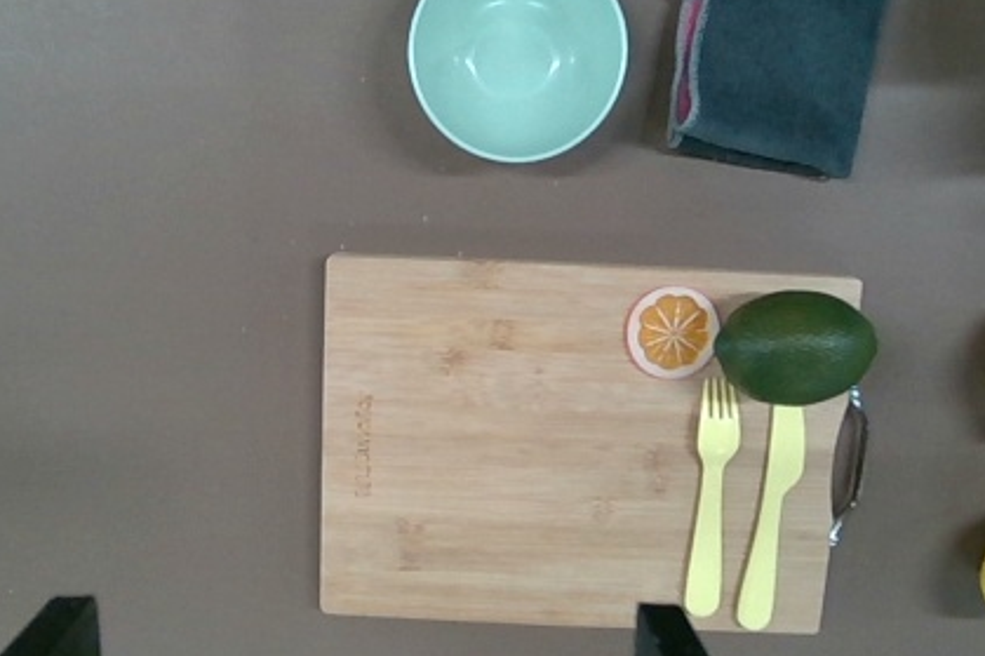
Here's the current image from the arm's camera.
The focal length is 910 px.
Teleop here, how wide is the orange slice so I can set the jaws (metres)?
Answer: 0.054 m.
the depth at the cutting board at (511,471) (metres)?
Answer: 0.579 m.
